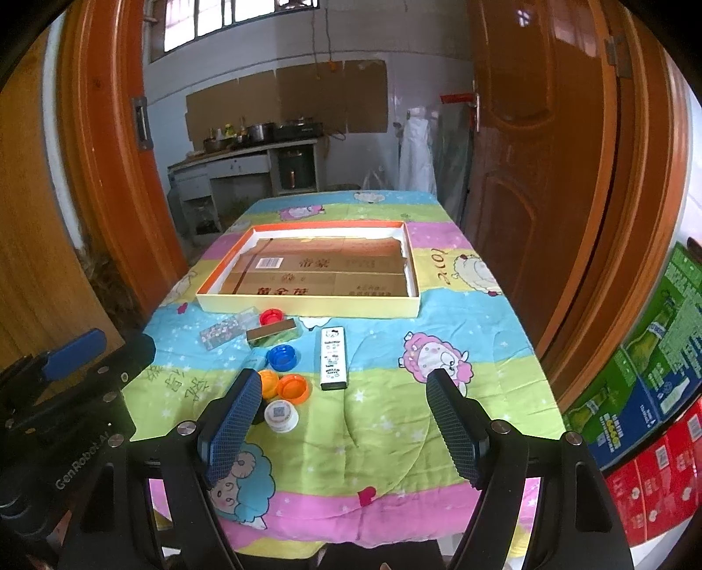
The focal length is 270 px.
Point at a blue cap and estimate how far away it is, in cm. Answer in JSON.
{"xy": [281, 357], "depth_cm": 28.6}
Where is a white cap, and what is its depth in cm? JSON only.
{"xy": [281, 416], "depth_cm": 22.0}
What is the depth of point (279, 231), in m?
0.512
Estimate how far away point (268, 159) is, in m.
1.610
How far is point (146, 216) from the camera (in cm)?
33.4
